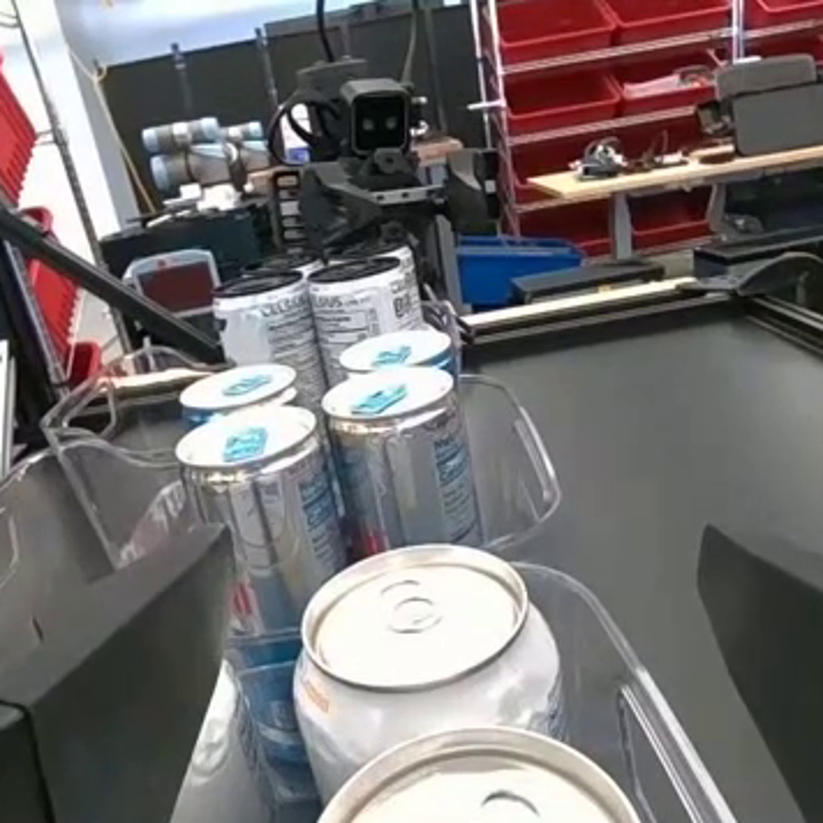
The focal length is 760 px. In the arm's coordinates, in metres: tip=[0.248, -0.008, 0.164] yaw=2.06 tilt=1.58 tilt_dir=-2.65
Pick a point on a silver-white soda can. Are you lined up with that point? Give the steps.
Silver-white soda can: at (470, 777)
Spot straight below the gripper: (513, 813)
Offset right in the picture ≈ -0.007 m
Offset up in the picture ≈ 0.008 m
Picture right, in the arm's axes = (cos(yaw), sin(yaw)) = (cos(2.06), sin(2.06)) = (-0.470, 0.883)
Picture up, in the arm's axes = (-sin(yaw), cos(yaw)) = (-0.883, -0.470)
Move = offset right × picture right + offset up × picture up = -0.007 × (-0.470, 0.883) + 0.008 × (-0.883, -0.470) = (-0.004, -0.010) m
Target = tip + move = (0.248, -0.008) + (-0.004, -0.010) = (0.244, -0.018) m
Length of the move = √((-0.004)² + (-0.010)²) = 0.011 m
Lined up (within 0.02 m)? 0.011 < 0.02, so yes
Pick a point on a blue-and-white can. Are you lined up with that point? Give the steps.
Blue-and-white can: at (398, 431)
Spot straight below the gripper: (513, 813)
Offset right in the picture ≈ -0.019 m
Offset up in the picture ≈ 0.161 m
Picture right, in the arm's axes = (cos(yaw), sin(yaw)) = (cos(2.06), sin(2.06)) = (-0.470, 0.883)
Picture up, in the arm's axes = (-sin(yaw), cos(yaw)) = (-0.883, -0.470)
Move = offset right × picture right + offset up × picture up = -0.019 × (-0.470, 0.883) + 0.161 × (-0.883, -0.470) = (-0.133, -0.092) m
Target = tip + move = (0.248, -0.008) + (-0.133, -0.092) = (0.115, -0.100) m
Length of the move = √((-0.133)² + (-0.092)²) = 0.162 m
Lined up (within 0.02 m)? 0.162 ≥ 0.02, so no
